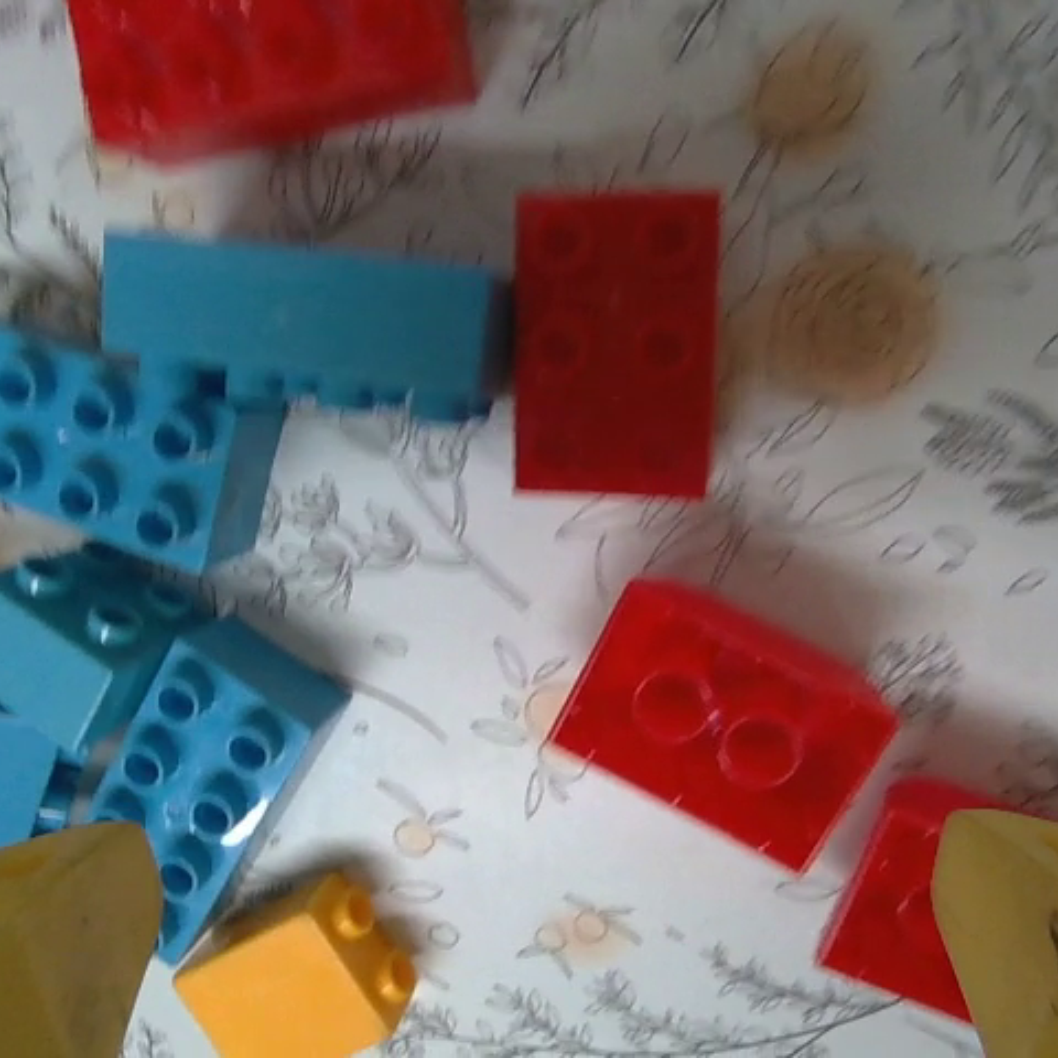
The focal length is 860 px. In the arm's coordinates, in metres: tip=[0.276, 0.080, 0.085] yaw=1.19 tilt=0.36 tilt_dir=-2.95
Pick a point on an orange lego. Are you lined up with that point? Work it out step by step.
Orange lego: pixel (305, 979)
Spot straight below the gripper: (603, 700)
Error right in the image ≈ -0.061 m
Error up in the image ≈ -0.064 m
Image right, in the arm's axes = (cos(yaw), sin(yaw)) = (cos(1.19), sin(1.19)) = (0.372, 0.928)
Image up, in the arm's axes = (-sin(yaw), cos(yaw)) = (-0.928, 0.372)
Move = error right · image right + error up · image up = -0.061 · (0.372, 0.928) + (-0.064) · (-0.928, 0.372) = (0.037, -0.080) m
Goal = tip + move = (0.276, 0.080) + (0.037, -0.080) = (0.313, 0.000) m
Length of the move = √(0.037² + (-0.080)²) = 0.088 m
Lined up (within 0.02 m)? 0.088 ≥ 0.02, so no
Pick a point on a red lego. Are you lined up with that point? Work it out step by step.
Red lego: pixel (613, 270)
Spot straight below the gripper: (603, 700)
Error right in the image ≈ 0.002 m
Error up in the image ≈ 0.070 m
Image right, in the arm's axes = (cos(yaw), sin(yaw)) = (cos(1.19), sin(1.19)) = (0.372, 0.928)
Image up, in the arm's axes = (-sin(yaw), cos(yaw)) = (-0.928, 0.372)
Move = error right · image right + error up · image up = 0.002 · (0.372, 0.928) + 0.070 · (-0.928, 0.372) = (-0.064, 0.028) m
Goal = tip + move = (0.276, 0.080) + (-0.064, 0.028) = (0.212, 0.108) m
Length of the move = √((-0.064)² + 0.028²) = 0.070 m
Lined up (within 0.02 m)? 0.070 ≥ 0.02, so no
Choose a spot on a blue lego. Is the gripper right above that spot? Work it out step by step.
Blue lego: pixel (36, 424)
Spot straight below the gripper: (603, 700)
Error right in the image ≈ -0.103 m
Error up in the image ≈ 0.047 m
Image right, in the arm's axes = (cos(yaw), sin(yaw)) = (cos(1.19), sin(1.19)) = (0.372, 0.928)
Image up, in the arm's axes = (-sin(yaw), cos(yaw)) = (-0.928, 0.372)
Move = error right · image right + error up · image up = -0.103 · (0.372, 0.928) + 0.047 · (-0.928, 0.372) = (-0.082, -0.078) m
Goal = tip + move = (0.276, 0.080) + (-0.082, -0.078) = (0.194, 0.002) m
Length of the move = √((-0.082)² + (-0.078)²) = 0.113 m
Lined up (within 0.02 m)? 0.113 ≥ 0.02, so no
